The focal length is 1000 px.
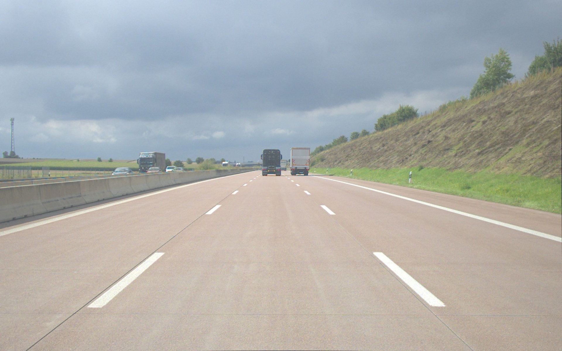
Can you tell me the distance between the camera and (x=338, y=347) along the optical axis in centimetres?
825

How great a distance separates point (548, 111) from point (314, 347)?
68.4 meters

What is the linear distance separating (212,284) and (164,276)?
100 centimetres

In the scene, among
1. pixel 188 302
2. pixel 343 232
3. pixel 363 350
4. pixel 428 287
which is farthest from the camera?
pixel 343 232

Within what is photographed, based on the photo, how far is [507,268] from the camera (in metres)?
14.4

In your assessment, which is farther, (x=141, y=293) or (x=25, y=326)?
(x=141, y=293)

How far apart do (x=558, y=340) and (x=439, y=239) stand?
10.8 meters

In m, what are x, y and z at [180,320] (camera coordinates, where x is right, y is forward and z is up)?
(-0.94, 9.58, -1.41)

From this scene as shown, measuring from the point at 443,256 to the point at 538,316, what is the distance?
6307 mm

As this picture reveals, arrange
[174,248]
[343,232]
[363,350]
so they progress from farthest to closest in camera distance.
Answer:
1. [343,232]
2. [174,248]
3. [363,350]

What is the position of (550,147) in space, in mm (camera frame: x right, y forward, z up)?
(15691, 57915, 1406)

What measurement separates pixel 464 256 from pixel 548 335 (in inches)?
285

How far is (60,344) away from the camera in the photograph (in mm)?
8281

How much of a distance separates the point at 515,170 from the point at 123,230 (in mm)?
41154

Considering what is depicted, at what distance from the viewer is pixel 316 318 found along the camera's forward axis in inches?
383

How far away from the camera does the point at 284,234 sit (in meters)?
20.6

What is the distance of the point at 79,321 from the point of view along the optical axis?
9386 mm

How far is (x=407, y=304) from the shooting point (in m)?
10.7

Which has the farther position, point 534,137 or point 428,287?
point 534,137

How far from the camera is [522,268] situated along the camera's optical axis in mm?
14395

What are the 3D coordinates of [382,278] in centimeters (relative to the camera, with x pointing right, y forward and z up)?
(136, 1320, -139)

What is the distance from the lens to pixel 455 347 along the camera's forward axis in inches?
323

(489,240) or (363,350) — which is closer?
(363,350)
